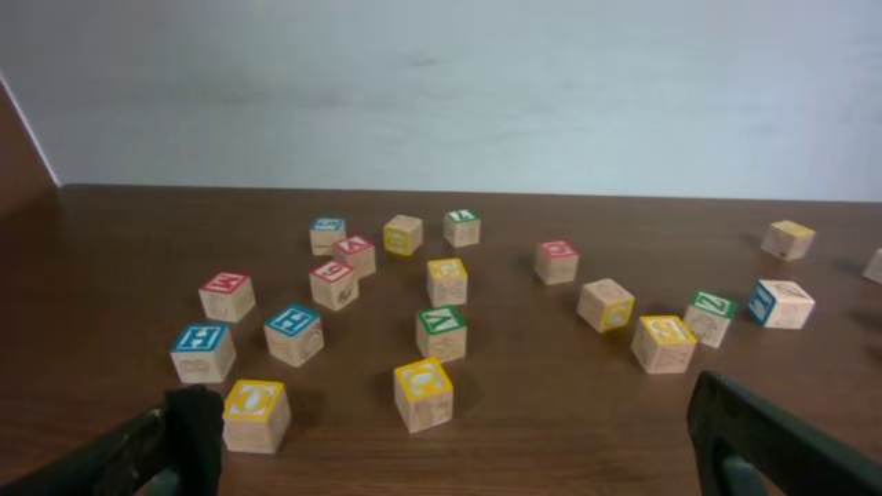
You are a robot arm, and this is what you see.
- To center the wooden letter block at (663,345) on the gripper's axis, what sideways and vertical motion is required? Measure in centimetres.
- Right: 16.1 cm and down: 13.2 cm.
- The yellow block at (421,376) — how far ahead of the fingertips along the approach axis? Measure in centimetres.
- 15.5 cm.
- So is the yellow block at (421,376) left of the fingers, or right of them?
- Left.
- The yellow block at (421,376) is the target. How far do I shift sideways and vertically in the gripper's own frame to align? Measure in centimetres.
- Left: 1.2 cm and down: 13.1 cm.
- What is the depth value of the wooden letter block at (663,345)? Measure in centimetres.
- 32.2 cm.
